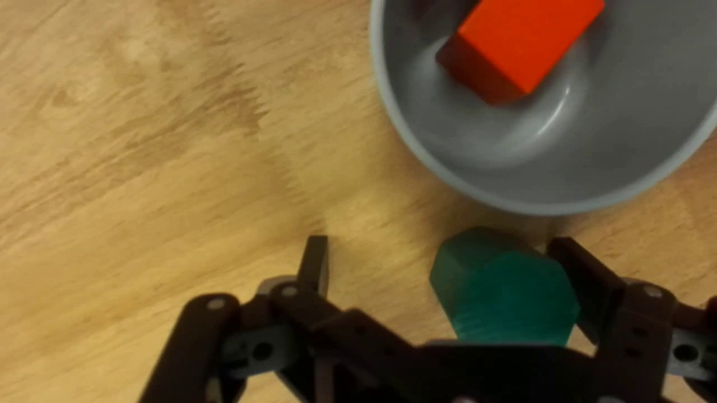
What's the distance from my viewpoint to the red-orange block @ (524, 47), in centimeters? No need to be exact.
11 cm
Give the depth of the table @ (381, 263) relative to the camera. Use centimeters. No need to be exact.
16 cm
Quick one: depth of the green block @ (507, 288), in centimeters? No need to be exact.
12 cm
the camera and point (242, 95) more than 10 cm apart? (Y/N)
Y
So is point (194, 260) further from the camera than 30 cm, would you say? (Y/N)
N
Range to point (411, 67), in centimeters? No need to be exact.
15 cm
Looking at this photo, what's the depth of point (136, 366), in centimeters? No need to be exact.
17 cm
